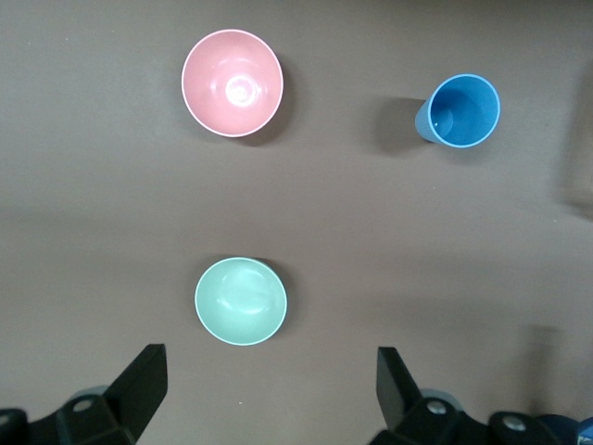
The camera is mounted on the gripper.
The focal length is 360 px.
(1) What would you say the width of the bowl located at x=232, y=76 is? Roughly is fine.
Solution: 5 inches
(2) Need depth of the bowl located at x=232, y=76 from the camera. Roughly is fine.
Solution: 20 inches
